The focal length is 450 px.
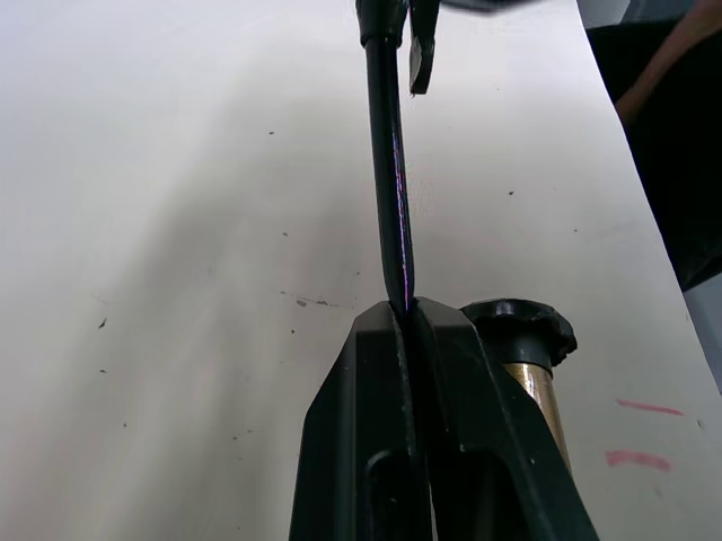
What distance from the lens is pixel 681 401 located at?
15.7 cm

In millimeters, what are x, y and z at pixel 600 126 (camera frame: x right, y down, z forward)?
(150, -90, 274)

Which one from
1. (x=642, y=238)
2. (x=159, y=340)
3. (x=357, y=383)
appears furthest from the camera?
(x=642, y=238)

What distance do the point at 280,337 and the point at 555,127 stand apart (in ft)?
0.70

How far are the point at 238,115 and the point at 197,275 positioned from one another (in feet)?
0.40

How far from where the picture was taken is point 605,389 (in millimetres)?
159

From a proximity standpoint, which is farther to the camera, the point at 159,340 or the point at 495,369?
the point at 159,340

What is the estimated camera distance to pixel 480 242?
0.20 metres

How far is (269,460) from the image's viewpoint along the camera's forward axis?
0.14 metres

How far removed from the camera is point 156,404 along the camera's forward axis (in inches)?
5.82

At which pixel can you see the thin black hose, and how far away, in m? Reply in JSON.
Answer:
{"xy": [390, 192], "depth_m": 0.101}

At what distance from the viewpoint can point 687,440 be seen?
0.487 ft

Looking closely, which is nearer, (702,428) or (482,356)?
(482,356)

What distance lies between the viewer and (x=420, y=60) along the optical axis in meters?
0.10

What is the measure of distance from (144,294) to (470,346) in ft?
0.48

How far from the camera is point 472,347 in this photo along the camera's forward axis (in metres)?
0.07

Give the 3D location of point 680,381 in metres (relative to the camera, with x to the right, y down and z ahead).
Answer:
(0.119, 0.041, 0.162)

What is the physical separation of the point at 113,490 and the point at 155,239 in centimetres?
10.3
